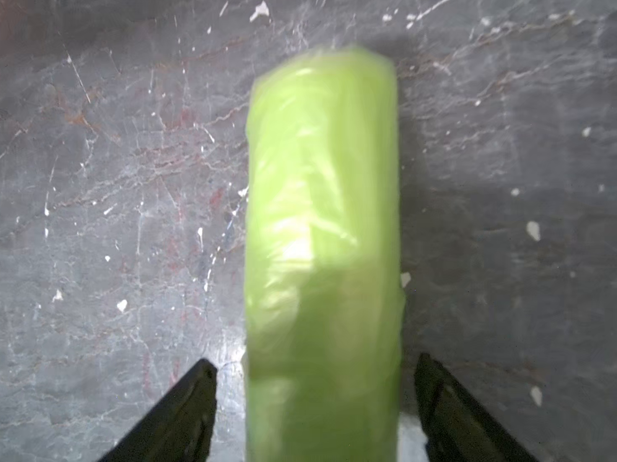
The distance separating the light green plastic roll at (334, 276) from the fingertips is 4 centimeters.
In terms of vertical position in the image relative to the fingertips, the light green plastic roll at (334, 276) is further up.
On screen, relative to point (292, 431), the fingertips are higher.
